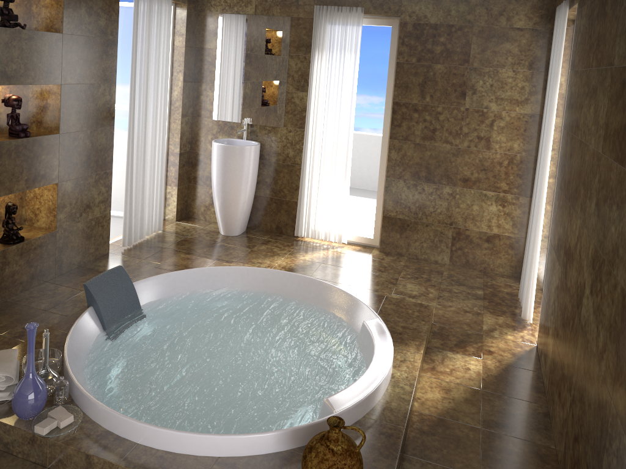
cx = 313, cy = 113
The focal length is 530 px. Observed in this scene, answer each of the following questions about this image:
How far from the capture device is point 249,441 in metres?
2.11

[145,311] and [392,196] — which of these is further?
[392,196]

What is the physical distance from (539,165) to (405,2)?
1.82m

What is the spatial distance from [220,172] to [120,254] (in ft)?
3.60

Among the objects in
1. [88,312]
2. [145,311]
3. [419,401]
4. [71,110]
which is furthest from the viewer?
[71,110]

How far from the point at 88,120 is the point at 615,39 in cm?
353

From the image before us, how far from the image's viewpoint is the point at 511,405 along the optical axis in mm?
2772

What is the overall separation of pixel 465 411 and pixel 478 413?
0.07 metres

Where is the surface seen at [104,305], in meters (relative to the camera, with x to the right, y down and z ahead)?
(-1.22, 1.13, 3.10)

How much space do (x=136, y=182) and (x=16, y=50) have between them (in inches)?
64.1

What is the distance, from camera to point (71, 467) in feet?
6.87

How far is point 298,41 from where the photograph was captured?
5068 mm

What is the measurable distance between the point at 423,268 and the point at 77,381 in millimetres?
3034

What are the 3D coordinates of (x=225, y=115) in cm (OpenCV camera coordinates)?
(-89, 2, 535)

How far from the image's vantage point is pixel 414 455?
236 cm

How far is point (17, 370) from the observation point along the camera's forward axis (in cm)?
251

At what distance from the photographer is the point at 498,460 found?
93.3 inches

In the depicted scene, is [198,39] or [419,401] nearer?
[419,401]

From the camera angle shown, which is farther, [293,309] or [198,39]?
[198,39]

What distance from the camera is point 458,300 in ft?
13.2

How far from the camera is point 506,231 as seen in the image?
4.58 m

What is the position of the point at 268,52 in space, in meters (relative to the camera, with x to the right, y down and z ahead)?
(-0.43, -0.59, 5.16)

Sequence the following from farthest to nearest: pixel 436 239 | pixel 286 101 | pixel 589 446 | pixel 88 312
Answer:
pixel 286 101, pixel 436 239, pixel 88 312, pixel 589 446
